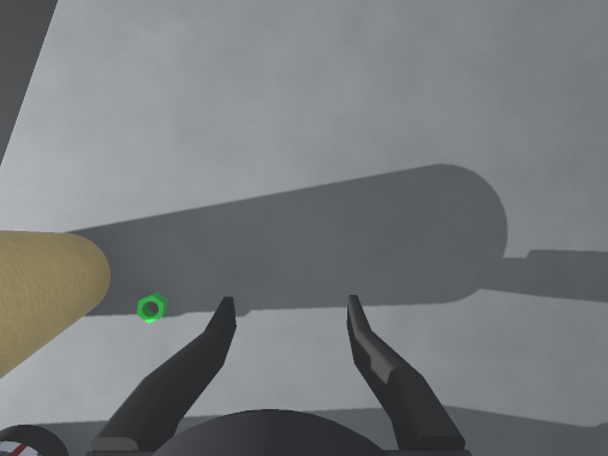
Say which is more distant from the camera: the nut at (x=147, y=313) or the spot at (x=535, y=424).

It's the spot at (x=535, y=424).

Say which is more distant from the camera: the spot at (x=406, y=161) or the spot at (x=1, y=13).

It's the spot at (x=1, y=13).

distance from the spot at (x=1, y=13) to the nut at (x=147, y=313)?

Straight line: 104.2cm.

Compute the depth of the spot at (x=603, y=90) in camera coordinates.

About 22.5cm from the camera.

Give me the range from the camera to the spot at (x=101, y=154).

Around 19.8cm.

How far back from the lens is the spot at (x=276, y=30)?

20.3cm.

